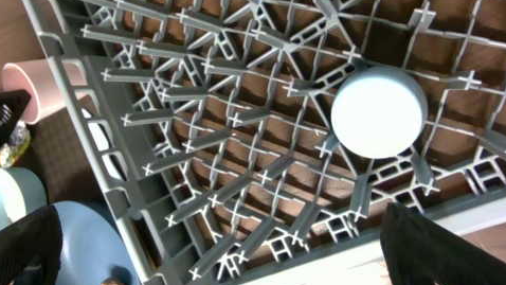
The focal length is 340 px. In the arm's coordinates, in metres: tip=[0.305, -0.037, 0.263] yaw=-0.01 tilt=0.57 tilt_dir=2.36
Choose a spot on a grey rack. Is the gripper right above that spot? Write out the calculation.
Grey rack: pixel (186, 39)
Going straight down, the gripper lands at: (327, 144)
Error right in the image ~ -0.167 m
Error up in the image ~ 0.100 m
Image right, in the arm's axes = (cos(yaw), sin(yaw)) = (cos(-0.01), sin(-0.01)) = (1.000, -0.010)
Image up, in the arm's axes = (-sin(yaw), cos(yaw)) = (0.010, 1.000)
Move = error right * image right + error up * image up = -0.167 * (1.000, -0.010) + 0.100 * (0.010, 1.000) = (-0.166, 0.102) m
Goal = tip + move = (0.305, -0.037) + (-0.166, 0.102) = (0.139, 0.065) m
Distance to move = sqrt((-0.166)**2 + 0.102**2) = 0.195 m
Lined up (within 0.02 m)? 0.195 >= 0.02, so no
